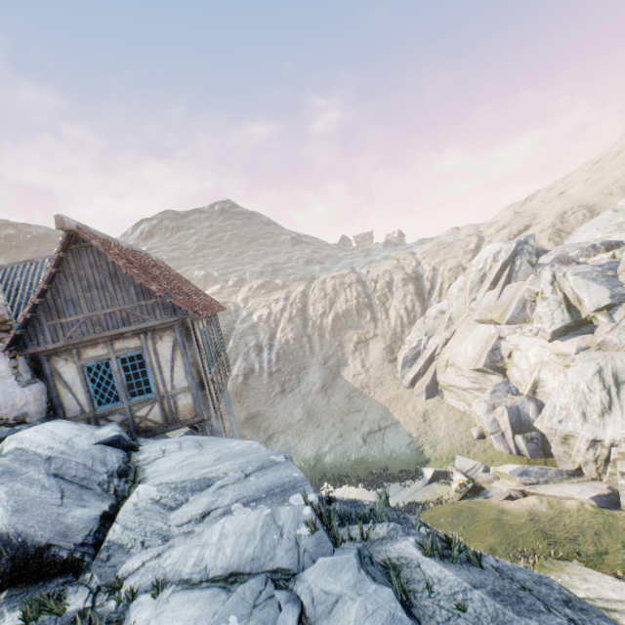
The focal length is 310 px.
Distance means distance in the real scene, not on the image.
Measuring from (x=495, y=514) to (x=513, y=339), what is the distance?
13.3 meters

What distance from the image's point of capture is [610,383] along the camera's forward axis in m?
16.1

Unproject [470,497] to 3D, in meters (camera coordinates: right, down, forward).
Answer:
(8.16, 9.58, 16.17)

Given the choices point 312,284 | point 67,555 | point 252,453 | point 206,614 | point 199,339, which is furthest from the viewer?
point 312,284

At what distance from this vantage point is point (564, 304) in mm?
20578

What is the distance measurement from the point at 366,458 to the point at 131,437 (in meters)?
17.3

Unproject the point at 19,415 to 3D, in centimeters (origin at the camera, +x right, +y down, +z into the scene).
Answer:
(-715, 251, 761)

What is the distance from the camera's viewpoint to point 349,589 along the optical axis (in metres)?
2.92

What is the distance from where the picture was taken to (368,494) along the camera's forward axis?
61.3 feet

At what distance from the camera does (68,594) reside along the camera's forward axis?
3723 millimetres

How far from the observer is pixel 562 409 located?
667 inches

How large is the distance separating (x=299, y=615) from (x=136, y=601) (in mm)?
1978

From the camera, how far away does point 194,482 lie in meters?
5.16

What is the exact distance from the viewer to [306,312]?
4606 cm

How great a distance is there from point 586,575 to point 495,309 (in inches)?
777

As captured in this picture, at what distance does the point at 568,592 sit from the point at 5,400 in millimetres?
10745

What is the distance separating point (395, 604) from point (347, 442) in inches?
890

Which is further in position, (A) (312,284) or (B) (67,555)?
(A) (312,284)

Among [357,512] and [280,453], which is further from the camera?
[280,453]

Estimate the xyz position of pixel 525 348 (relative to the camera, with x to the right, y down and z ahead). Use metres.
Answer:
(14.97, 2.50, 21.92)

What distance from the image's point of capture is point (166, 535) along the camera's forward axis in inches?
169

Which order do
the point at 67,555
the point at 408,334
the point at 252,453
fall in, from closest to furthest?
1. the point at 67,555
2. the point at 252,453
3. the point at 408,334

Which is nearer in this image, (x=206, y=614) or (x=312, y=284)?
(x=206, y=614)
